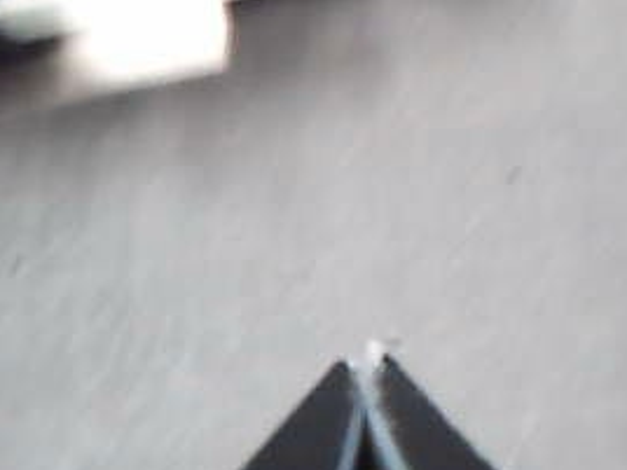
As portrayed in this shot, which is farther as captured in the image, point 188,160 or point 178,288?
point 188,160

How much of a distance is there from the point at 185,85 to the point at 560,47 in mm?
197

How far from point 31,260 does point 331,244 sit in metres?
0.150

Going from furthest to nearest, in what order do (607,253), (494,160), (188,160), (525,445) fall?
(188,160) > (494,160) > (607,253) > (525,445)

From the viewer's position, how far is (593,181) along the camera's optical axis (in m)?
0.483

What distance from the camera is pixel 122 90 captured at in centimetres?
57.0

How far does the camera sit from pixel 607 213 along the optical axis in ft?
1.550

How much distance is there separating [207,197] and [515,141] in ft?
0.506

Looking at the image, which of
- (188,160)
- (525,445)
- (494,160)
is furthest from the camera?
(188,160)

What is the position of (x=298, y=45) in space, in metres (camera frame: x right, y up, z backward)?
(-0.008, 0.101, -0.558)

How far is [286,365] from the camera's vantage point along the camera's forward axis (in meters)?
0.473

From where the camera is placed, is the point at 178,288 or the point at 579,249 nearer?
the point at 579,249

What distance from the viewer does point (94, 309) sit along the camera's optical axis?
1.667 ft

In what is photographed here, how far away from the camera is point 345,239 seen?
49.7 centimetres

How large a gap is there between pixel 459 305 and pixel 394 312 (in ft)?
0.097

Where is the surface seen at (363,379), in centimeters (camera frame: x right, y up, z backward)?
(0.6, -1.8, -12.9)

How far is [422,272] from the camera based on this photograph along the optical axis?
1.574ft

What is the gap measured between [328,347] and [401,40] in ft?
0.568

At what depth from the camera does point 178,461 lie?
1.521 feet

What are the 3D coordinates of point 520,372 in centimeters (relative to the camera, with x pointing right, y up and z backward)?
(8.8, -5.9, -44.7)

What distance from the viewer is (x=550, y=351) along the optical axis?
448 mm

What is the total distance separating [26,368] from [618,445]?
268mm
